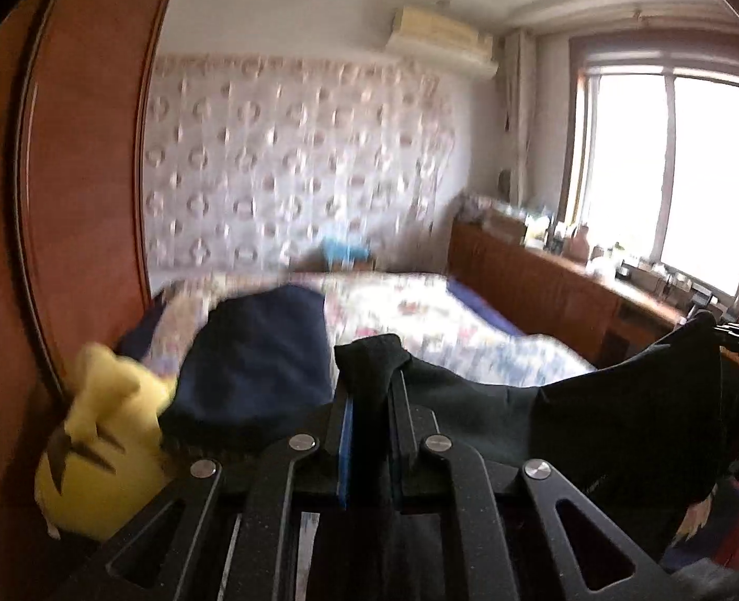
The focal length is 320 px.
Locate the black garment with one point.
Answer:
(614, 411)

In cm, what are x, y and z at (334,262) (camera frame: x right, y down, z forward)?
(-22.2, -24.4, 204.4)

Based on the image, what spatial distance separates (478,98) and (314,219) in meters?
1.565

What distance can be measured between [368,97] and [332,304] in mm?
1445

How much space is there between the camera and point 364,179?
2058 mm

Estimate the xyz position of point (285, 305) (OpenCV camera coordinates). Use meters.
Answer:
(-0.110, 0.007, 0.414)

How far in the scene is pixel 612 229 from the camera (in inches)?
61.89

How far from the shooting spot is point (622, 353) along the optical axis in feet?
3.837

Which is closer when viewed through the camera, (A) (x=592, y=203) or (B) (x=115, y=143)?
(B) (x=115, y=143)

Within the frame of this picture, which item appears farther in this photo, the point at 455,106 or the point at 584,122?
the point at 455,106

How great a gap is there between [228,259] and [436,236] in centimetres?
149.7

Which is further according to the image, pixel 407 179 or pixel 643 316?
pixel 407 179

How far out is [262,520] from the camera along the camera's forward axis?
0.165 feet

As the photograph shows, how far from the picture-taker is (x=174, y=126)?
4.890 feet

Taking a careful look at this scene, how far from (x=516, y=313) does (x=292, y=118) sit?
5.988ft

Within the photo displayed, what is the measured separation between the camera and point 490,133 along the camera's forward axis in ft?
7.156

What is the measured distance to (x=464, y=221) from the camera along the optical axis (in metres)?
2.308

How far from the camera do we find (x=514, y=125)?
1947 millimetres
